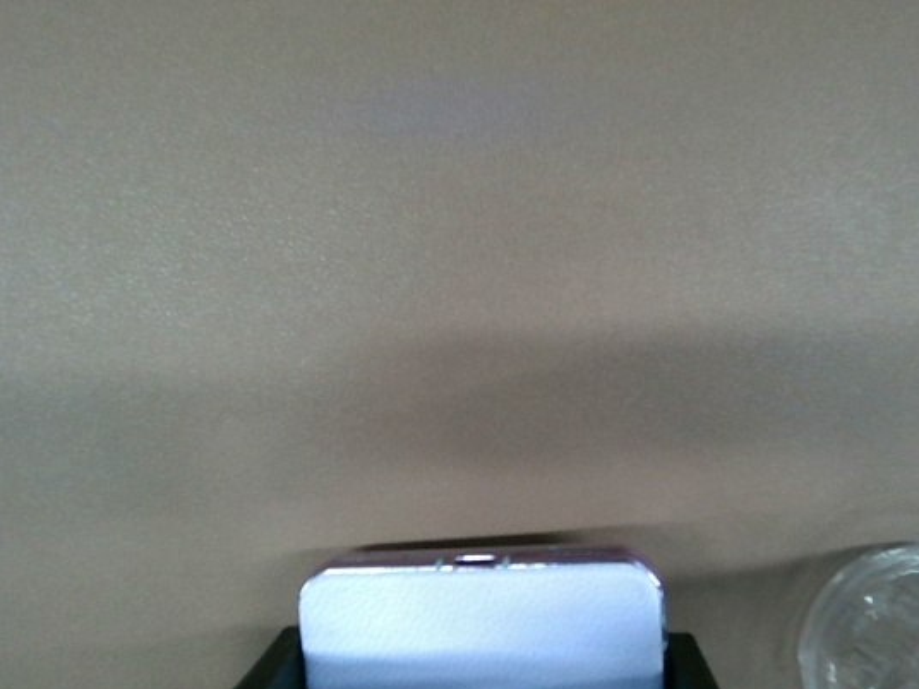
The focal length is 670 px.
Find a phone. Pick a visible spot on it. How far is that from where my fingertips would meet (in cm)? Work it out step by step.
Where the fingertips would meet: at (495, 655), depth ≈ 16.4 cm
Phone: at (487, 681), depth ≈ 13.6 cm
Forward = object depth - fingertip depth = 13.6 - 16.4 = -2.8 cm
Right of the fingertips ≈ 0.0 cm
Down from the fingertips ≈ -0.5 cm
Straight-line distance = sqrt(forward^2 + right^2 + down^2) = sqrt((-2.8)^2 + 0.0^2 + (-0.5)^2) = 2.8 cm
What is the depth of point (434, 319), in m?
0.150
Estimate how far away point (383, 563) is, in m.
0.141
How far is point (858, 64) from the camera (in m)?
0.152
